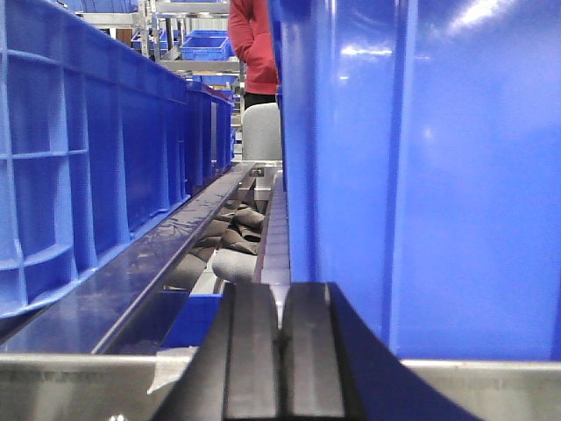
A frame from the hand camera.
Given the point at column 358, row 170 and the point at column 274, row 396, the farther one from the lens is the point at column 358, row 170.
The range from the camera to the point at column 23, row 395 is one hundred ninety-three millimetres.
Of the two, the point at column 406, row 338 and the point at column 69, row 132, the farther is the point at column 69, row 132.
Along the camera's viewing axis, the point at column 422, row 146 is one hundred seventy-three millimetres out.
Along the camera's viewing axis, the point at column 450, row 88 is one hundred sixty-six millimetres out.
